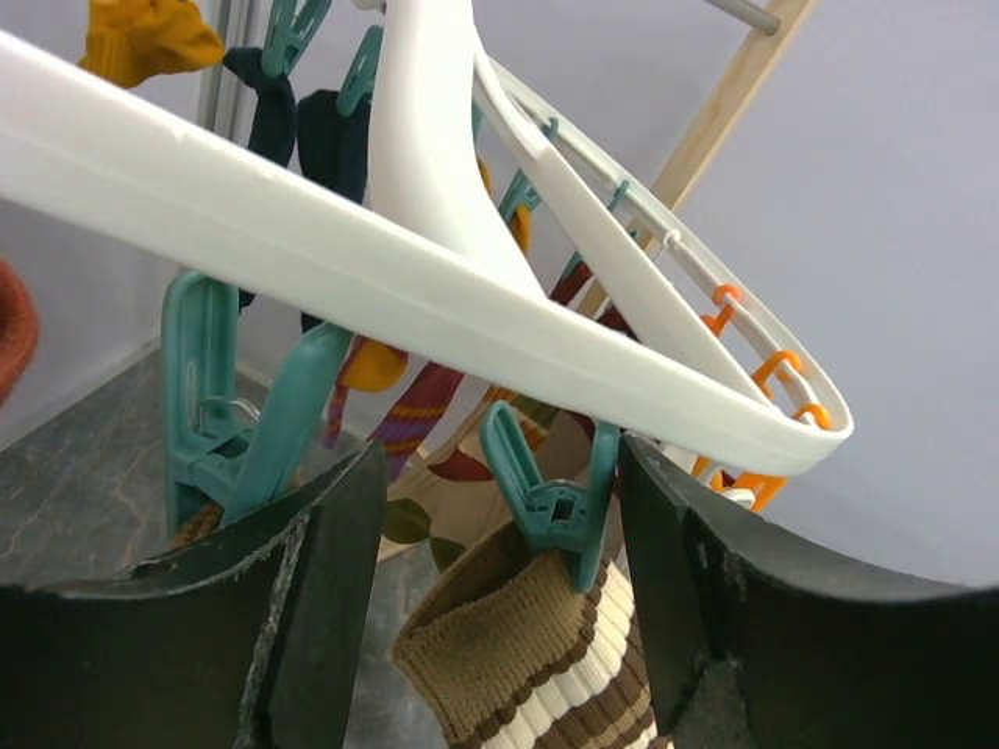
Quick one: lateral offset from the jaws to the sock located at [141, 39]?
7.5in to the left
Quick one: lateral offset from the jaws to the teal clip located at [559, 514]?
0.5in to the right
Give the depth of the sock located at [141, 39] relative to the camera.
12.4in
